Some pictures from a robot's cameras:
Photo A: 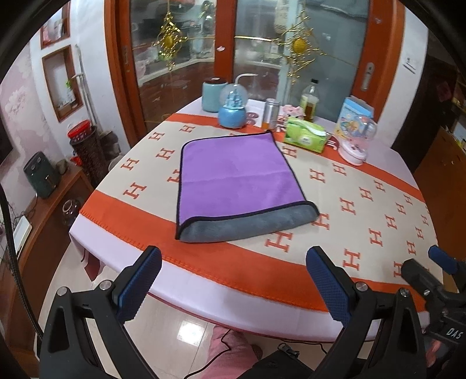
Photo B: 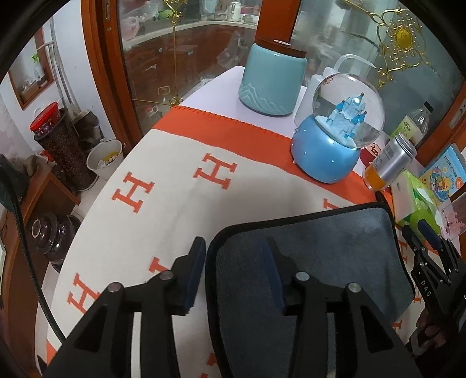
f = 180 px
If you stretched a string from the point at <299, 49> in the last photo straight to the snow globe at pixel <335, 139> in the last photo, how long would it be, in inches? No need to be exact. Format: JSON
{"answer_in": 7}
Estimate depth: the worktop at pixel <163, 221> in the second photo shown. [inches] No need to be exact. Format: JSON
{"answer_in": 7}
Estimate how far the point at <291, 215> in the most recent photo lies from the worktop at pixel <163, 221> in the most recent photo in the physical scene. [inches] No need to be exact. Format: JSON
{"answer_in": 6}
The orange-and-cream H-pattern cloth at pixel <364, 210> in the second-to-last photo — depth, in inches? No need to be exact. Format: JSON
{"answer_in": 15}
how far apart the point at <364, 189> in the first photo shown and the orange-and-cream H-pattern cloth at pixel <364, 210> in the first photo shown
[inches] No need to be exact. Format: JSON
{"answer_in": 4}
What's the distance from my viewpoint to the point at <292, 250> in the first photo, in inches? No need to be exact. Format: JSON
{"answer_in": 13}
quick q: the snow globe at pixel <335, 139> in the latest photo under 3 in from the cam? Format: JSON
{"answer": false}
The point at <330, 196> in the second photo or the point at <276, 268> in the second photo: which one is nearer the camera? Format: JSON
{"answer": "point at <276, 268> in the second photo"}
